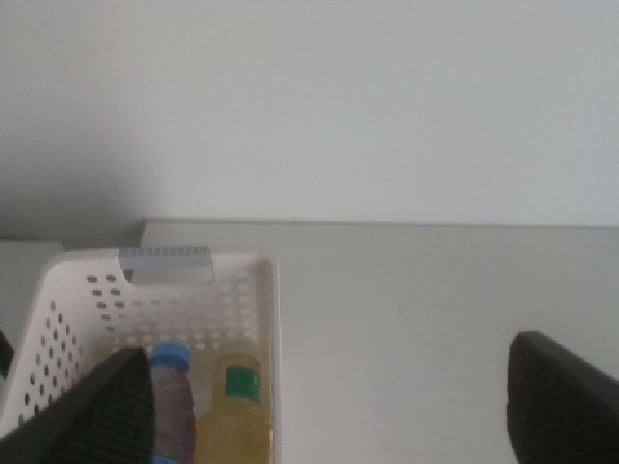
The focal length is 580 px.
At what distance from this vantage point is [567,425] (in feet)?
0.306

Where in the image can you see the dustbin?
[96, 303]

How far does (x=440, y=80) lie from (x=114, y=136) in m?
0.331

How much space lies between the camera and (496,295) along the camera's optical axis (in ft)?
2.055

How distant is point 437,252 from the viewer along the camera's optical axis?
2.193 feet

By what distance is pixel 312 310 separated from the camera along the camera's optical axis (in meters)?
0.611

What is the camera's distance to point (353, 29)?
1.656 feet

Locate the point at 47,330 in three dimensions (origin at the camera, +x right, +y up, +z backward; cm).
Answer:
(-20.0, -7.5, -45.3)

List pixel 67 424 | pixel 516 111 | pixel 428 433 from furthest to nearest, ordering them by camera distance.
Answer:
pixel 516 111
pixel 428 433
pixel 67 424

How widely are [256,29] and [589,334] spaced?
0.441m

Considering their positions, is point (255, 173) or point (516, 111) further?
point (255, 173)

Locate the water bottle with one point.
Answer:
(171,361)

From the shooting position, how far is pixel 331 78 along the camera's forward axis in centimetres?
54.4

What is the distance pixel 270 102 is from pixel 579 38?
0.282 m

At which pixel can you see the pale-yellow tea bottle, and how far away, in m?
(235, 411), 0.470 m

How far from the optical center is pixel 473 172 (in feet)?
2.060

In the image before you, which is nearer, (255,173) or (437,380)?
(437,380)

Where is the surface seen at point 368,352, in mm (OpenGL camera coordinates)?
(59, -119, -577)

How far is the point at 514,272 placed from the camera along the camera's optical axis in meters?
0.648

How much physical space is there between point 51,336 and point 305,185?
1.004ft
